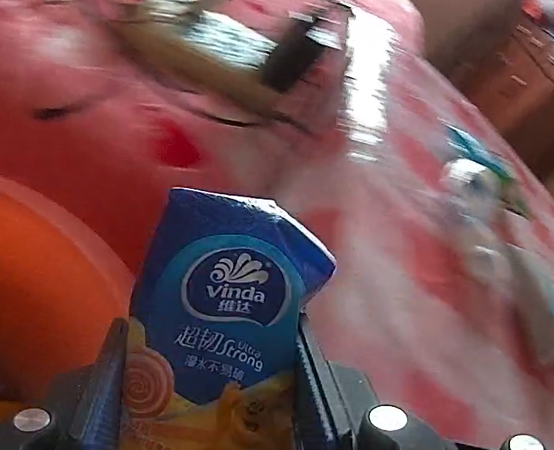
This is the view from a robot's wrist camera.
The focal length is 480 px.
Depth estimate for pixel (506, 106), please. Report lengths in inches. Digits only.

69.0

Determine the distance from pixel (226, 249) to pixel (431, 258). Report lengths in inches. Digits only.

7.1

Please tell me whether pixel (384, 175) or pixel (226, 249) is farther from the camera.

pixel (384, 175)

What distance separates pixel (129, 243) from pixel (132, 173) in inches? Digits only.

1.7

